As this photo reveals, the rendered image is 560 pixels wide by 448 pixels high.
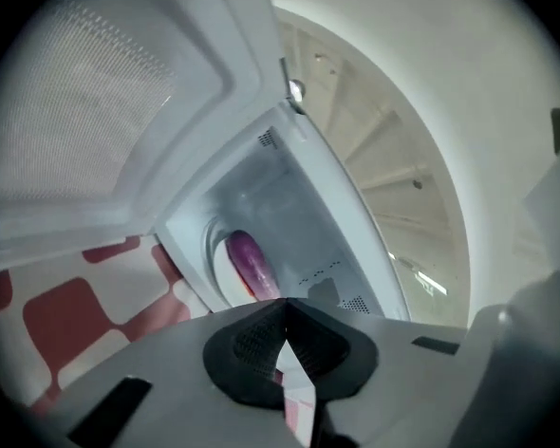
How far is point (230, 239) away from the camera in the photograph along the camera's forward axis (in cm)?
21.4

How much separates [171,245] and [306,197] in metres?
0.31

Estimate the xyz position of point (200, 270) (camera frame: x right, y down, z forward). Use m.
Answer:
(-0.105, 0.062, 0.171)

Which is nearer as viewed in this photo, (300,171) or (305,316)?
(305,316)

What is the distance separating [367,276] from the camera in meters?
0.14

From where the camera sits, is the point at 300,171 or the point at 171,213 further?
the point at 171,213

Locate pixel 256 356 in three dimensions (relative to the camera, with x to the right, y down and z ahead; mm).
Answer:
(-14, 77, 64)

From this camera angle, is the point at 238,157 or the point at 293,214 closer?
the point at 238,157

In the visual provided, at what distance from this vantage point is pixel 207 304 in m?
0.17

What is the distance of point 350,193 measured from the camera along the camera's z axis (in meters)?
0.13

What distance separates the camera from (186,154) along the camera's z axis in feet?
0.34

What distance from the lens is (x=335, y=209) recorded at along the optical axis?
13.2 centimetres

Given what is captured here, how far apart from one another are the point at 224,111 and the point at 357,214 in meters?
0.15

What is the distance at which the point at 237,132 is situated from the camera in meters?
0.12

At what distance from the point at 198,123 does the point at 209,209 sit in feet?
0.61

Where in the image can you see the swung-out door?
(94, 110)

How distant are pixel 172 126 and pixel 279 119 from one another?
0.09m

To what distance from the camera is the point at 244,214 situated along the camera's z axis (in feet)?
1.28
